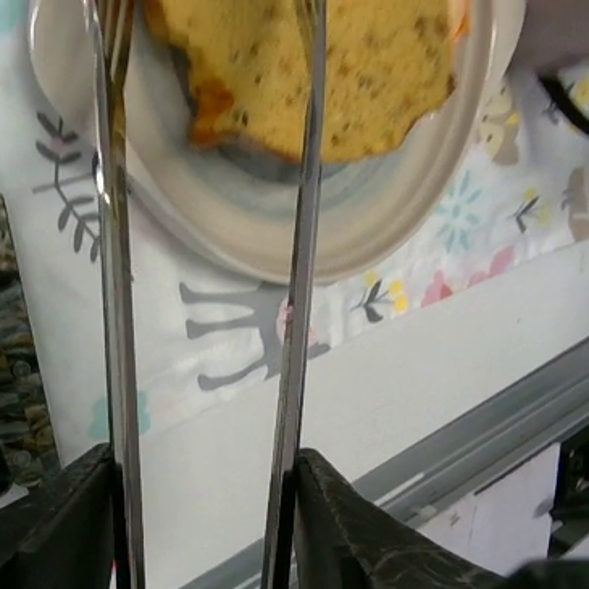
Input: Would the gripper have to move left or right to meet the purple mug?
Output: right
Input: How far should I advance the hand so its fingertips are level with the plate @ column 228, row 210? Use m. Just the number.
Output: 0.124
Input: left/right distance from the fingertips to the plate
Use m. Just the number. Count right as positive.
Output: 0.004
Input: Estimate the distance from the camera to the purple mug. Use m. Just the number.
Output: 0.273
